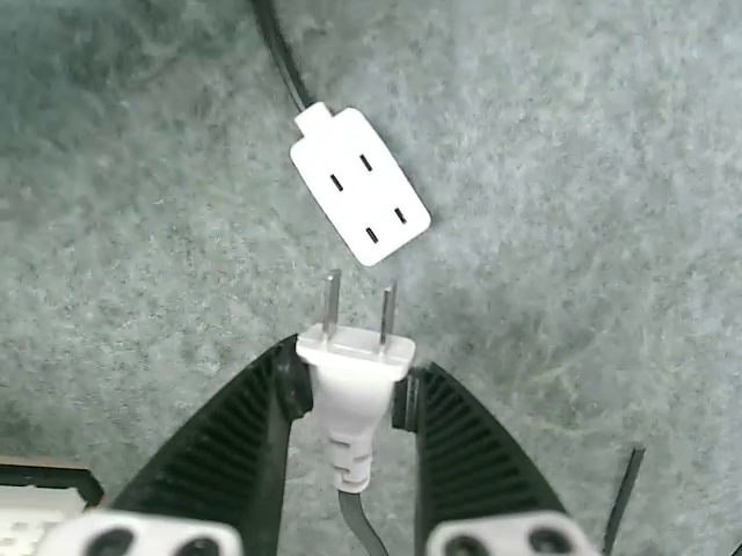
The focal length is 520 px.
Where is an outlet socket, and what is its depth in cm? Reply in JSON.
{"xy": [358, 198], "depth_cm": 17.7}
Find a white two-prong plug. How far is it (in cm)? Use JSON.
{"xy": [347, 408], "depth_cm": 12.4}
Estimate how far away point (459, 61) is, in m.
0.19
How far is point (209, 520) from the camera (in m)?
0.08
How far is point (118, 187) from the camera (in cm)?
18.7
